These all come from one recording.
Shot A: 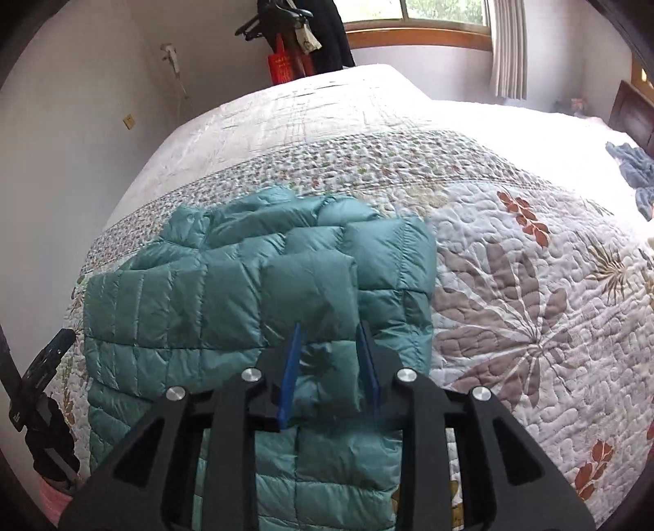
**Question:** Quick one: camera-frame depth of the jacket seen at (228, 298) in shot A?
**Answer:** It's 190 mm away.

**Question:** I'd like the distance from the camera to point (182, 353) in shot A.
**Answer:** About 191 mm.

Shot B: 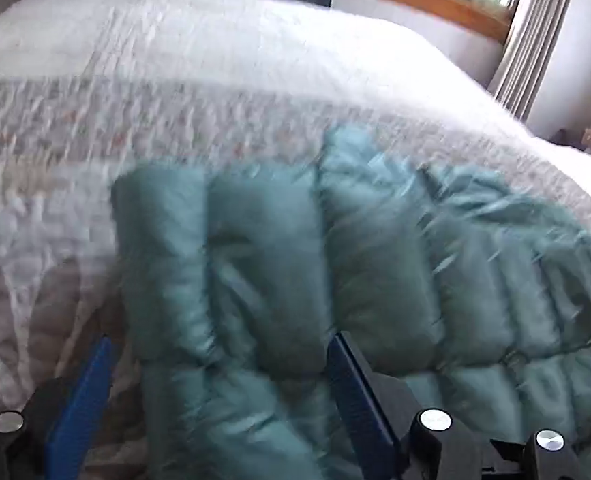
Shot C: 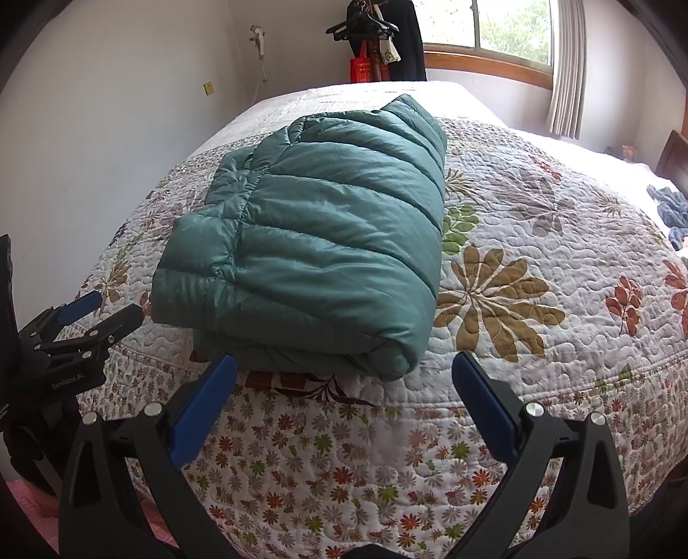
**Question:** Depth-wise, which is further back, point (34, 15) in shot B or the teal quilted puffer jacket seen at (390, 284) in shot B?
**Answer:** Point (34, 15) in shot B lies farther out.

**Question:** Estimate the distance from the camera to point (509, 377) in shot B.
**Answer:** The camera is 189 mm from point (509, 377) in shot B.

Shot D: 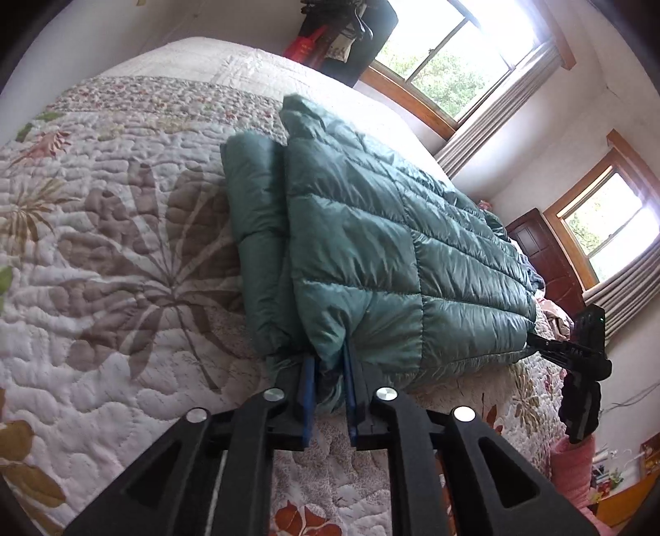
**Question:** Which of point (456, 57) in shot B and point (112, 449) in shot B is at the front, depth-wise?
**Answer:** Point (112, 449) in shot B is nearer the lens.

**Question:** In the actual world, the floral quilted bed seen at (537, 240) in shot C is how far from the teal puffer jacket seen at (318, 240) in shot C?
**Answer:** Straight line: 275 mm.

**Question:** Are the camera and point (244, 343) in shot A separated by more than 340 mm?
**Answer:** No.

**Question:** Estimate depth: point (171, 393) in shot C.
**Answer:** Roughly 213 mm from the viewpoint.

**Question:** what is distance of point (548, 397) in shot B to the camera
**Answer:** I'd say 188 mm.

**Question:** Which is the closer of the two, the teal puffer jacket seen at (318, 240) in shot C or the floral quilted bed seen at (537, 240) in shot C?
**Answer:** The teal puffer jacket is closer.

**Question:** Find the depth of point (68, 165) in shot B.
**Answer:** It's about 280 mm away.

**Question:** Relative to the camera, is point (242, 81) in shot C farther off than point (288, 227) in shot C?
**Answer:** Yes.

